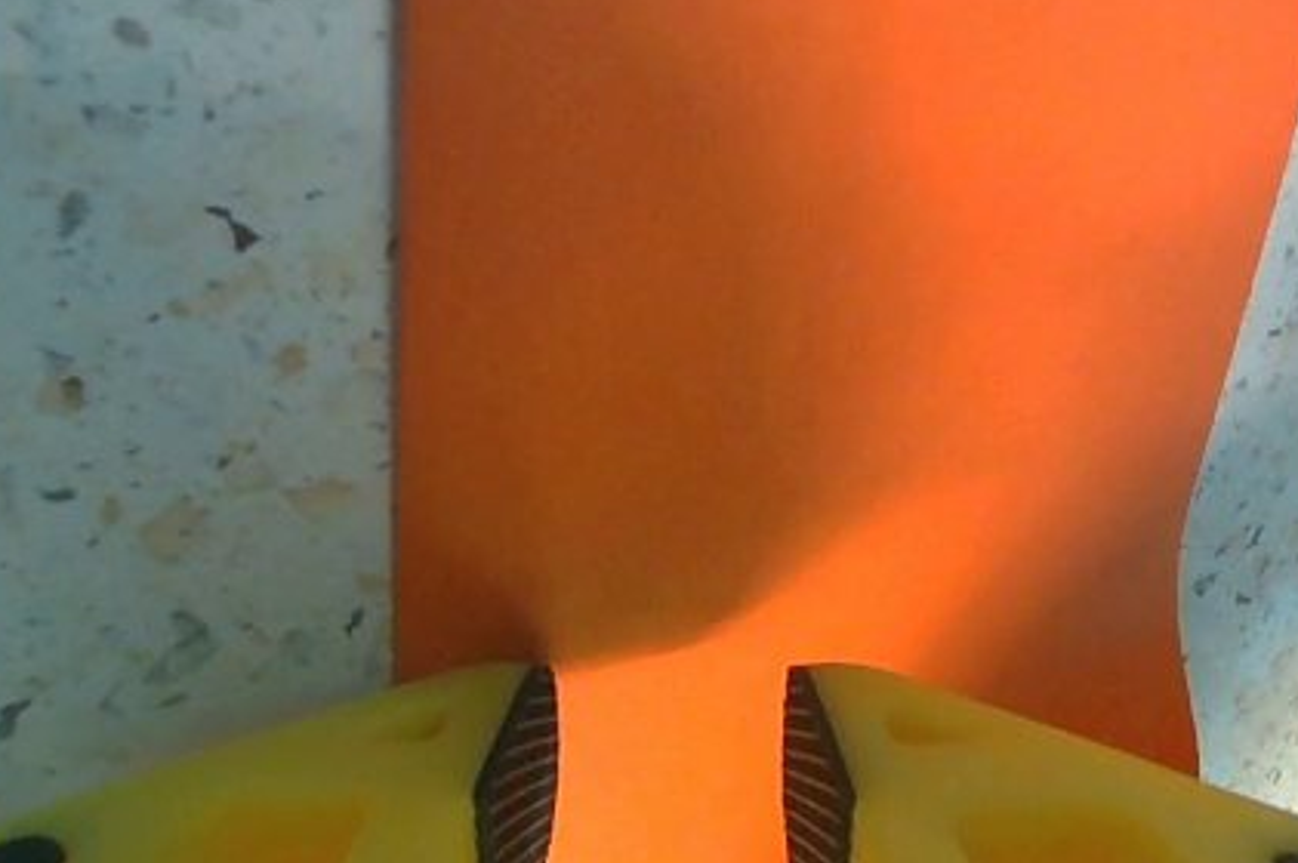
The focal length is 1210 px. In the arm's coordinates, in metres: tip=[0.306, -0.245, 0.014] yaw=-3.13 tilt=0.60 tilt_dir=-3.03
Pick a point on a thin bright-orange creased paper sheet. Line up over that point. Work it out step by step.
Thin bright-orange creased paper sheet: at (849, 121)
Where the gripper would land: (627, 676)
Offset right in the picture ≈ 0.019 m
Offset up in the picture ≈ 0.044 m
Picture right, in the arm's axes = (cos(yaw), sin(yaw)) = (cos(-3.13), sin(-3.13)) = (-1.000, -0.012)
Picture up, in the arm's axes = (-sin(yaw), cos(yaw)) = (0.012, -1.000)
Move = offset right · picture right + offset up · picture up = 0.019 · (-1.000, -0.012) + 0.044 · (0.012, -1.000) = (-0.018, -0.044) m
New position = tip + move = (0.306, -0.245) + (-0.018, -0.044) = (0.288, -0.289) m
Distance to move = √((-0.018)² + (-0.044)²) = 0.048 m
Lined up before moving (within 0.02 m)? 0.048 ≥ 0.02, so no
